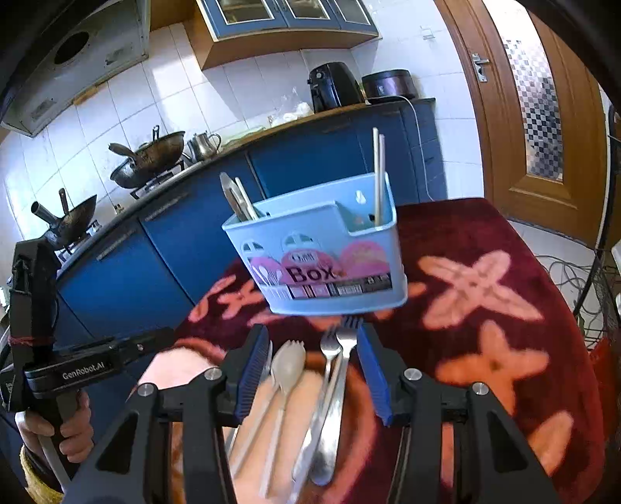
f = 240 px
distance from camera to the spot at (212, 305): 0.40 metres
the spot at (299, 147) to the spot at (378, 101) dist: 0.80 metres
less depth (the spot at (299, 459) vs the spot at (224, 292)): The spot at (299, 459)
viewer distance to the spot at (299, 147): 0.74 metres
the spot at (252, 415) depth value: 0.20 metres
